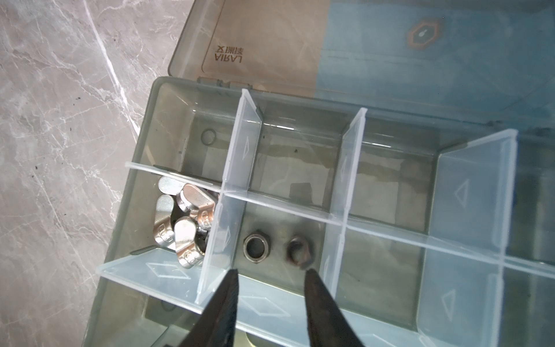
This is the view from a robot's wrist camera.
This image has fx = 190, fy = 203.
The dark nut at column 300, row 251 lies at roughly 16.0 cm from the camera.
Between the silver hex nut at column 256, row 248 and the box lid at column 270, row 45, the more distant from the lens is the box lid.
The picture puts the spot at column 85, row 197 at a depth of 20.0 cm.
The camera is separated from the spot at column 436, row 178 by 14.8 cm.
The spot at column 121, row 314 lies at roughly 14.9 cm from the camera.
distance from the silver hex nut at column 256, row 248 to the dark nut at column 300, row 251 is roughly 3.6 cm
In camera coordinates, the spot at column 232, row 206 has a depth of 14.0 cm.
